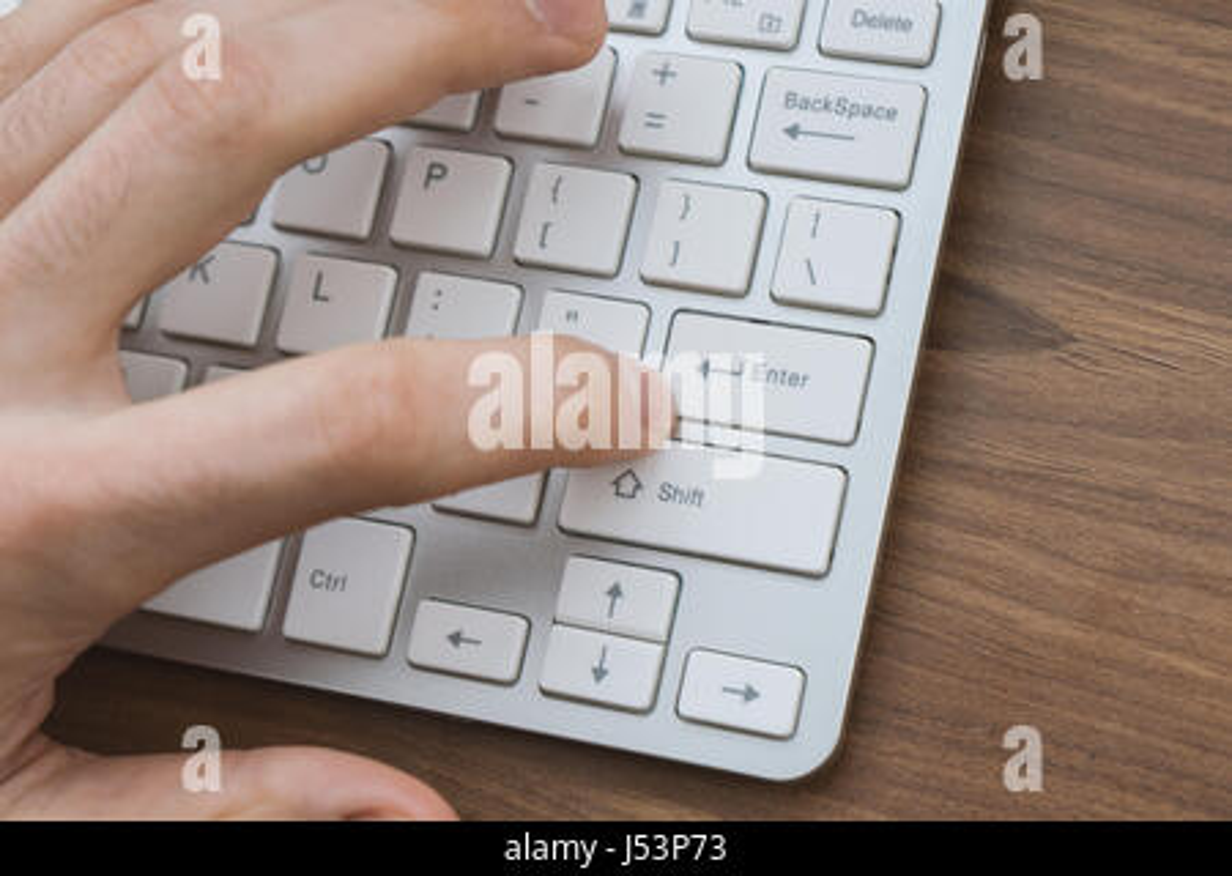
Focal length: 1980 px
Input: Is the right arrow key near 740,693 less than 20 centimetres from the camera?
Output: Nope.
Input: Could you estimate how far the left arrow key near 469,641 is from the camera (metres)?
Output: 0.289 metres.
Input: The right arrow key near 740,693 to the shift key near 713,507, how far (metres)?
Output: 0.027 metres.
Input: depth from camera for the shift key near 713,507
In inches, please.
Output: 11.2 inches.
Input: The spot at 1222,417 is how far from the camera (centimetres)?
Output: 29.0 centimetres.
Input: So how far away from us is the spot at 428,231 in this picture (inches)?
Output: 12.0 inches.
